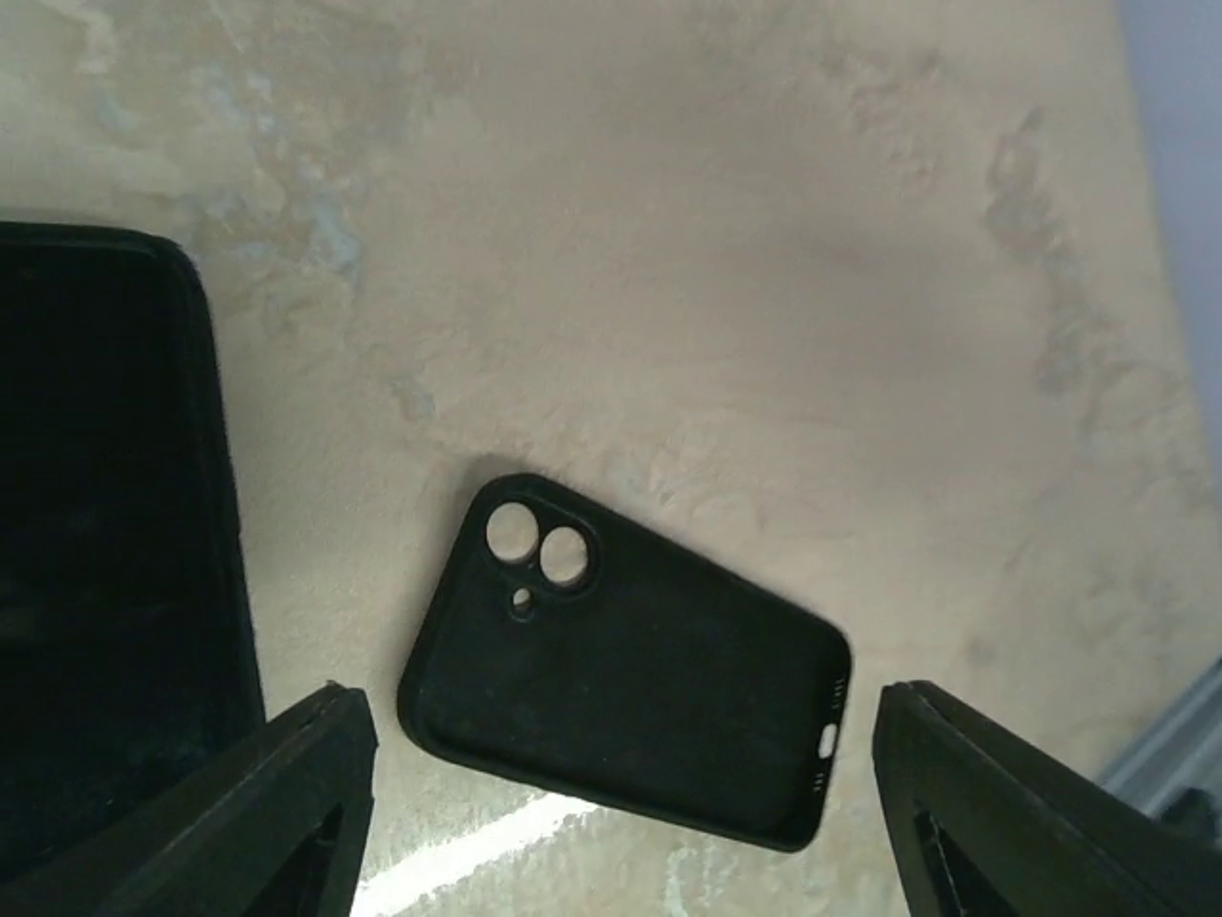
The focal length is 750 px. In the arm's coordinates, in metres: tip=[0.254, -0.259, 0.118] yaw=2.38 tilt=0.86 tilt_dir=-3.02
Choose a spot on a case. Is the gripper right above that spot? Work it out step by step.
Case: pixel (631, 660)
Spot straight below the gripper: (366, 667)
Error right in the image: about 0.076 m
Error up in the image: about -0.002 m
Image right, in the arm's axes = (cos(yaw), sin(yaw)) = (cos(2.38), sin(2.38)) = (-0.724, 0.690)
Image up, in the arm's axes = (-sin(yaw), cos(yaw)) = (-0.690, -0.724)
Move = error right * image right + error up * image up = 0.076 * (-0.724, 0.690) + (-0.002) * (-0.690, -0.724) = (-0.054, 0.054) m
New position = tip + move = (0.254, -0.259) + (-0.054, 0.054) = (0.200, -0.205) m
Length of the move = sqrt((-0.054)^2 + 0.054^2) = 0.076 m
Lined up (within 0.02 m)? 0.076 >= 0.02, so no
